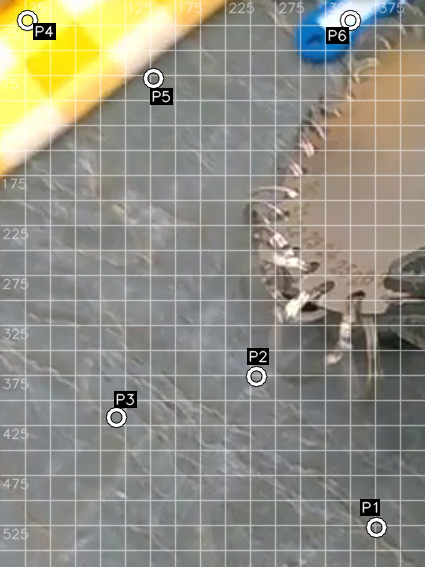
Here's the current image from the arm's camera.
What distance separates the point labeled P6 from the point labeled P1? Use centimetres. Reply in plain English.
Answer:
About 16.5 cm, straight-line.
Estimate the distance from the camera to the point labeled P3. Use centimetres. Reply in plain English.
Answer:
It's 26.0 cm away.
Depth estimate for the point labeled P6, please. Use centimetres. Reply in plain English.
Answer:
Around 28.1 cm.
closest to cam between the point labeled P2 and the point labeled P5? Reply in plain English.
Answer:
The point labeled P2 is nearer the lens.
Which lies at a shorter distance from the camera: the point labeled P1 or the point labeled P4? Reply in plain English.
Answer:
Looks like the point labeled P1.
